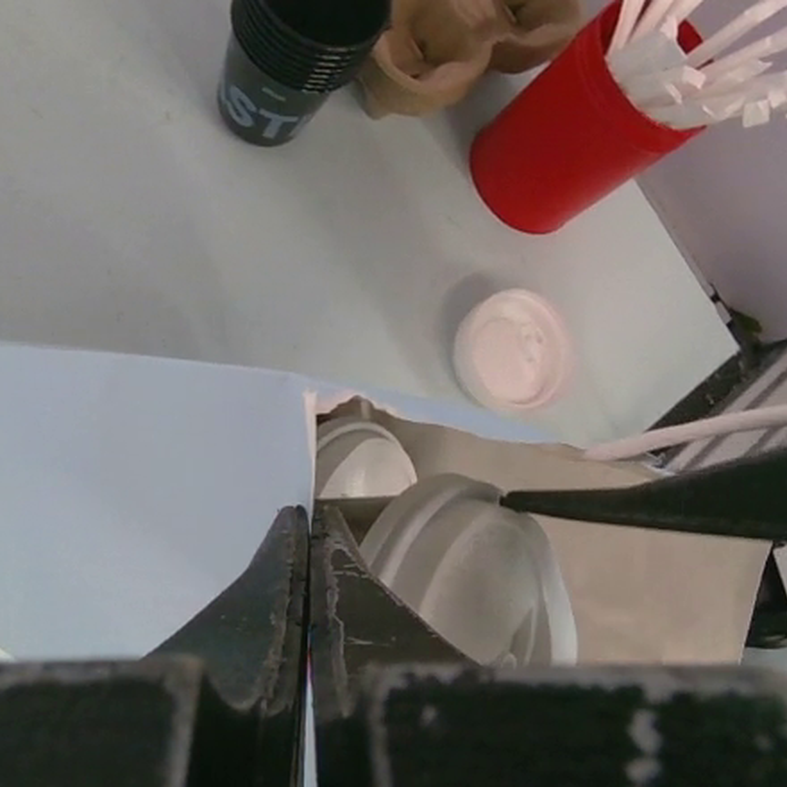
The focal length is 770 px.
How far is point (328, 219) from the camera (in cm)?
56.9
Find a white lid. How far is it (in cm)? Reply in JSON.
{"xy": [512, 349], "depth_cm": 57.7}
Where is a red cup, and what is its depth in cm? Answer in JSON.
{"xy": [569, 138], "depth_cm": 53.9}
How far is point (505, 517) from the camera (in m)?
0.200
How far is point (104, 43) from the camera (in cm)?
53.2
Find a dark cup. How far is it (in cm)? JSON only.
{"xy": [301, 40], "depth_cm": 43.3}
